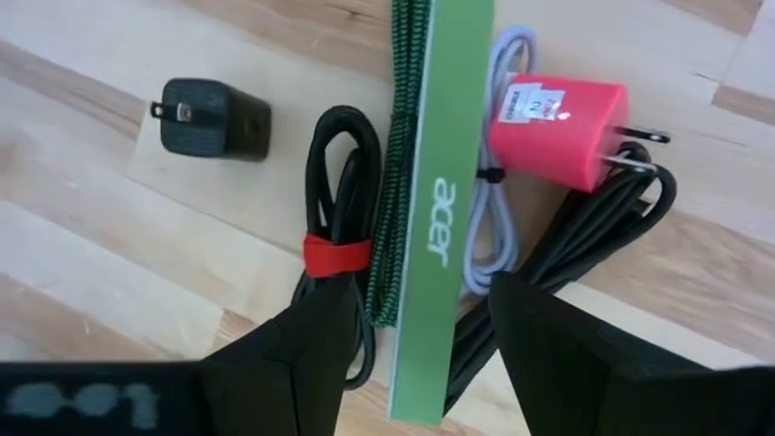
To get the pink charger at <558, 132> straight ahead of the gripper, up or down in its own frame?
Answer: Move up.
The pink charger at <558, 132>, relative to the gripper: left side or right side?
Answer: Pretty sure it's right.
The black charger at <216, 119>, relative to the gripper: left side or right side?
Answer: Pretty sure it's left.
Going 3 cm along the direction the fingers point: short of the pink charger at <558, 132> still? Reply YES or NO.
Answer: YES
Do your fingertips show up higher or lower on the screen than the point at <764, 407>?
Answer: The fingertips are higher in the image.
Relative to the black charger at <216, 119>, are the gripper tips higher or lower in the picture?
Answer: The gripper tips are lower in the picture.
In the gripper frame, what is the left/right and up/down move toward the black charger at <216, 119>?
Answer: You'd move 8.2 cm left and 4.0 cm up.
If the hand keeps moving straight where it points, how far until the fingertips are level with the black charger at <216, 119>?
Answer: Something like 6.9 cm.
